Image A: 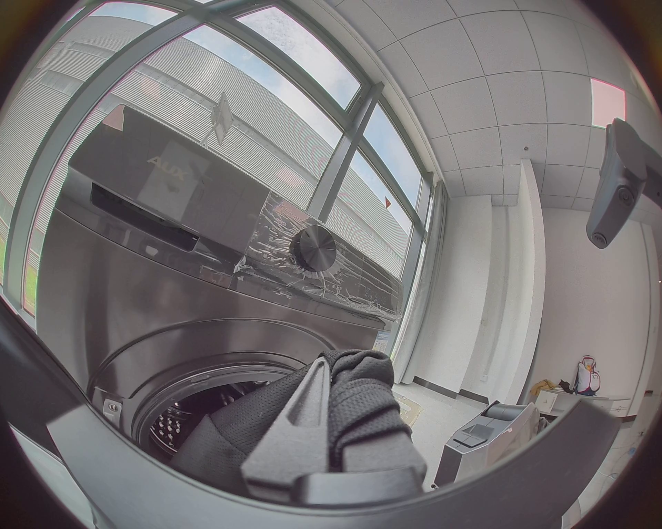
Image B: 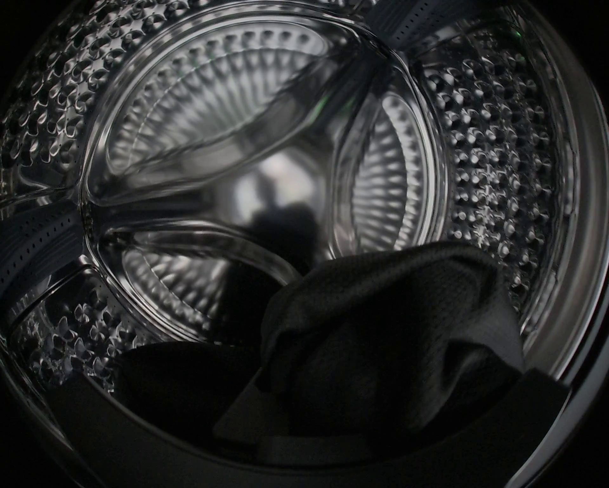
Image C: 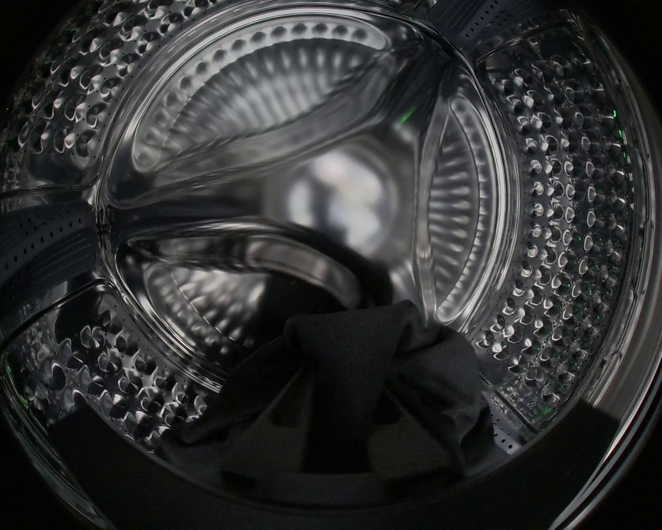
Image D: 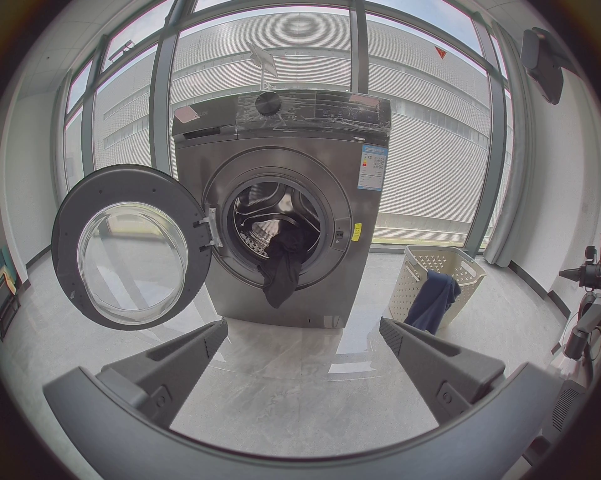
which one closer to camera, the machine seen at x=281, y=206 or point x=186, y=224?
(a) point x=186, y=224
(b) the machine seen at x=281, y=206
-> a
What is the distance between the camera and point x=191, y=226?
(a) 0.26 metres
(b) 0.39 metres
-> b
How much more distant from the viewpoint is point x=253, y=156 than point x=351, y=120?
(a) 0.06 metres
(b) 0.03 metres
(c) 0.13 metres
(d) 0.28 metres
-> a
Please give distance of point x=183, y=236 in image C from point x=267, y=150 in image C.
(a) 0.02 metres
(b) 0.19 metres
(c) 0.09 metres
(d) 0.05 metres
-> c
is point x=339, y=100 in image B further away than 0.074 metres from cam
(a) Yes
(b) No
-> a
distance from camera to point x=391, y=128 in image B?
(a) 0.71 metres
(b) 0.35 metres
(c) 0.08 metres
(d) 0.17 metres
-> d
